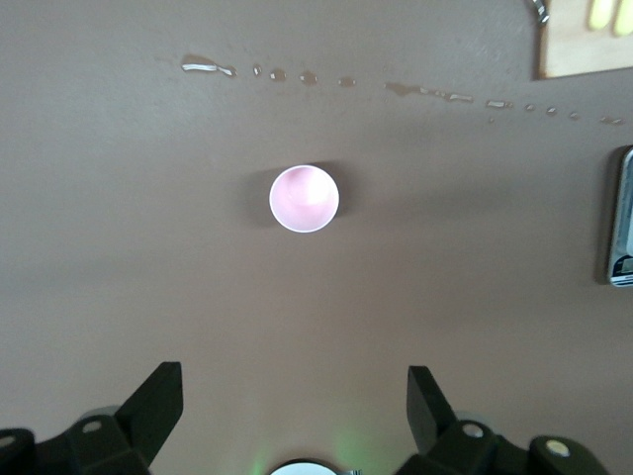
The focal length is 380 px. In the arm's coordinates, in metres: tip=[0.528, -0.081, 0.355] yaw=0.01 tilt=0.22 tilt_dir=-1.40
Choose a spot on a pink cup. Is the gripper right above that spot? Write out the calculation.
Pink cup: pixel (304, 193)
Going straight down, the gripper lands at: (301, 208)
Error right in the picture: about 0.004 m
Error up in the picture: about 0.018 m
Picture right, in the arm's axes = (cos(yaw), sin(yaw)) = (cos(0.01), sin(0.01)) = (1.000, 0.010)
Picture up, in the arm's axes = (-sin(yaw), cos(yaw)) = (-0.010, 1.000)
Move = error right * picture right + error up * picture up = 0.004 * (1.000, 0.010) + 0.018 * (-0.010, 1.000) = (0.004, 0.018) m
Goal = tip + move = (0.528, -0.081) + (0.004, 0.018) = (0.532, -0.063) m
Distance to move = sqrt(0.004^2 + 0.018^2) = 0.018 m
Lined up (within 0.02 m)? 0.018 < 0.02, so yes
